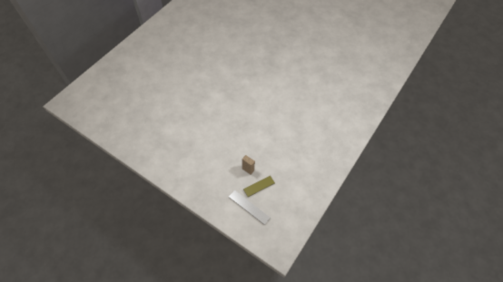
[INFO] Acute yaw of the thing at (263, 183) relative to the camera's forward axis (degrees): 58
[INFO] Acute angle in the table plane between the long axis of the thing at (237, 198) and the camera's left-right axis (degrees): 39
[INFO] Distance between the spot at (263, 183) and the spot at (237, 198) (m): 0.101
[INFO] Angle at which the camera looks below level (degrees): 58
